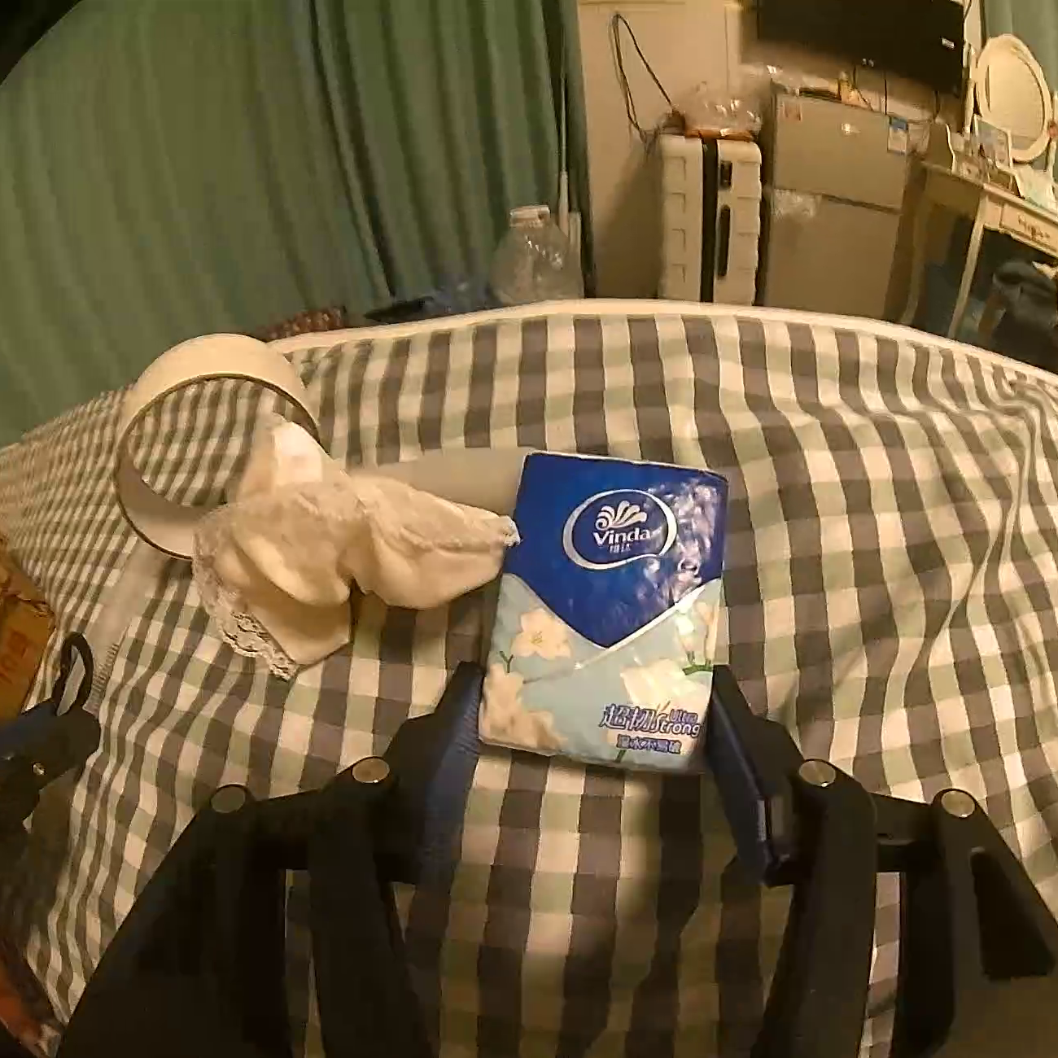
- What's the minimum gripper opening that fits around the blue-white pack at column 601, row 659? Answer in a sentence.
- The blue-white pack at column 601, row 659 is roughly 47 mm across.
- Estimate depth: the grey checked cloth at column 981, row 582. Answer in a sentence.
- Along the camera's viewing axis, the grey checked cloth at column 981, row 582 is 116 mm out.
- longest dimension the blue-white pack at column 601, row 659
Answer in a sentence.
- End to end, the blue-white pack at column 601, row 659 spans about 67 mm.
